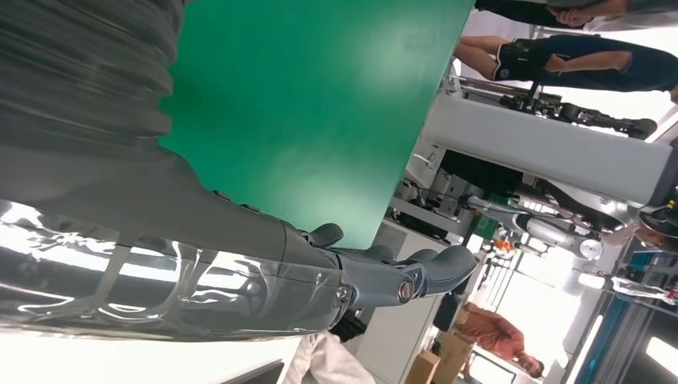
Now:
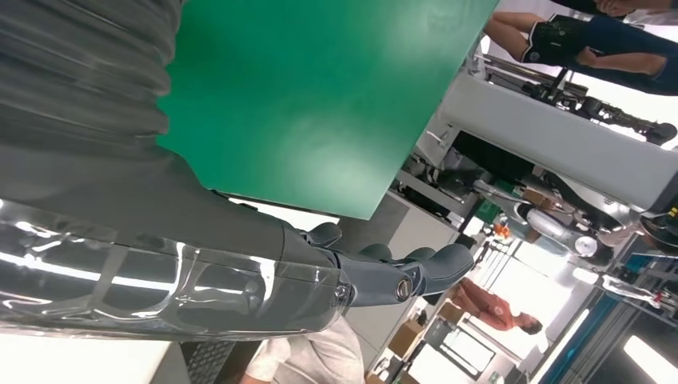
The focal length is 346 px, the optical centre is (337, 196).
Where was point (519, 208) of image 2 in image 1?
[517, 219]
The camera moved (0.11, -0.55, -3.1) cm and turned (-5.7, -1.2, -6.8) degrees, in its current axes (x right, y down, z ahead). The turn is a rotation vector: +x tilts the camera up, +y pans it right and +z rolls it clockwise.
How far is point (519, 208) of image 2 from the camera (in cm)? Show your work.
Match in image 1: (517, 219)
Lens distortion: small
Corrected for the turn = (517, 219) rotated by (5.7, 1.2, 6.8) degrees = (523, 206)
Shift in x = 523 − 519 = 4 px, too small to triangulate
Depth ≈ 157.1 cm
